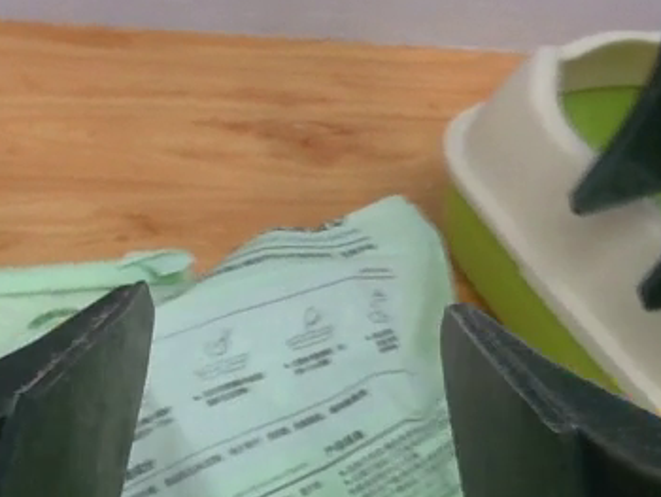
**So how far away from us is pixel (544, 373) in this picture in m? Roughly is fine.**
0.10m

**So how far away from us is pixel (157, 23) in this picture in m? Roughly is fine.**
0.65m

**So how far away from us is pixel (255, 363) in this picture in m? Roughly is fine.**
0.32m

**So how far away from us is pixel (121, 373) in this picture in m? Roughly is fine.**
0.14m

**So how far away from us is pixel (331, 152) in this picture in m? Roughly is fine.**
0.59m

